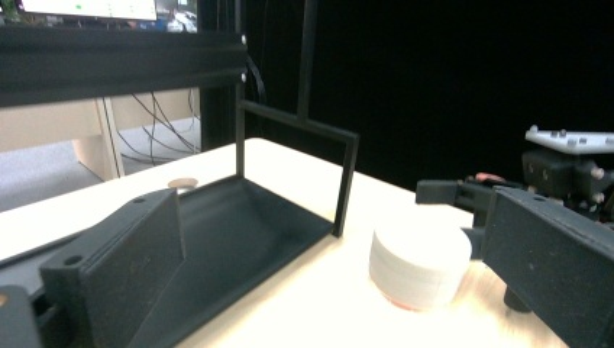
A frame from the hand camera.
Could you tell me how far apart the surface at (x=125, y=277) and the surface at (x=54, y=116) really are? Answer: 66.0 in
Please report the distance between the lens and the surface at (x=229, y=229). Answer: 15.0 in
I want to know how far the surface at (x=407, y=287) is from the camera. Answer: 6.8 in
